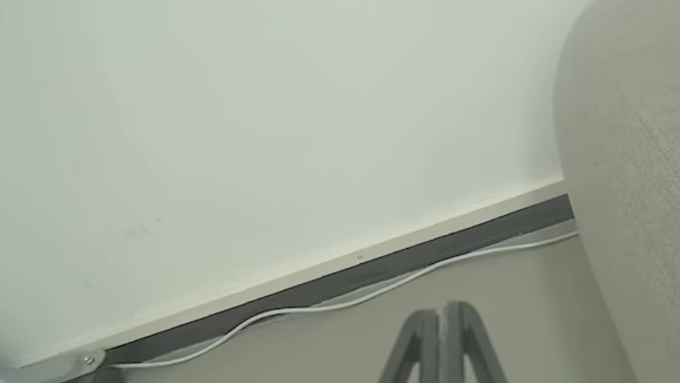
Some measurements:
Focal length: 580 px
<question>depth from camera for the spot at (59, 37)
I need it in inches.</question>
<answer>27.1 in.</answer>
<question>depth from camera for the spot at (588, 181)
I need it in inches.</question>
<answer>15.4 in.</answer>
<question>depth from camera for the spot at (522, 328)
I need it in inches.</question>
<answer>26.0 in.</answer>
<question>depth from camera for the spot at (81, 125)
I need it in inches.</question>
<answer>29.6 in.</answer>
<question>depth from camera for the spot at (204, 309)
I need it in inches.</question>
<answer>35.9 in.</answer>
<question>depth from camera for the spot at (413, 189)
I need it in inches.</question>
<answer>30.5 in.</answer>
